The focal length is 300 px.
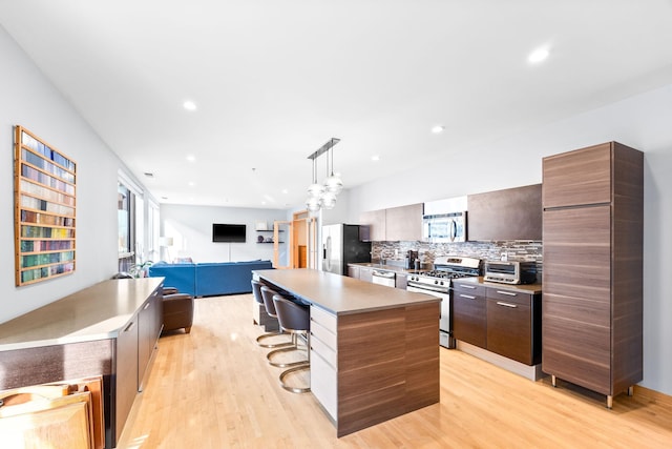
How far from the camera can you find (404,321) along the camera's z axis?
2.32 metres

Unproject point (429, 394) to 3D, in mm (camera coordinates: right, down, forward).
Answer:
(755, 1367, 2436)

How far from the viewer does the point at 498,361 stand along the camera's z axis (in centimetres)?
325

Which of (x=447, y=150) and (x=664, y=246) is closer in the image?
(x=664, y=246)

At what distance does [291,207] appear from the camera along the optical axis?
11.2m

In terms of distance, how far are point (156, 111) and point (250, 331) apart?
305 cm

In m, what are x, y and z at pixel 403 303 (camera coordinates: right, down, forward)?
(0.51, 0.60, 2.30)

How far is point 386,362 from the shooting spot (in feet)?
7.34

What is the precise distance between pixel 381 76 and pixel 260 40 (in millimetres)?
925

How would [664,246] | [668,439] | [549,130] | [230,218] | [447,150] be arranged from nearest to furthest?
[668,439]
[664,246]
[549,130]
[447,150]
[230,218]

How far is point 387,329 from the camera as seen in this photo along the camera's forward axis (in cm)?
224

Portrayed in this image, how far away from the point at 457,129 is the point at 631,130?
4.91 feet

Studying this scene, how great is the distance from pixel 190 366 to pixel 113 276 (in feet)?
6.15

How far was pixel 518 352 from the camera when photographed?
9.82 feet

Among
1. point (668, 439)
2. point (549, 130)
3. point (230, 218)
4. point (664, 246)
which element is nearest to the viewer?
point (668, 439)

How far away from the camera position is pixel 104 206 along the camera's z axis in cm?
377

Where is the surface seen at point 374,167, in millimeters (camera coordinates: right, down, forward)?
(662, -980, 5238)

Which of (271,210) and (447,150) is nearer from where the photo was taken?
(447,150)

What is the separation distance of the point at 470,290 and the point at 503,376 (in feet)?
2.93

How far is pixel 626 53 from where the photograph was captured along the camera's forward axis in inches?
81.4

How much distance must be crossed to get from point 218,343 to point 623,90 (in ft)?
16.3

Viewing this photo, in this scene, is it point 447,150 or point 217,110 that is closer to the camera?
point 217,110

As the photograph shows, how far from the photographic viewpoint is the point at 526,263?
10.8ft
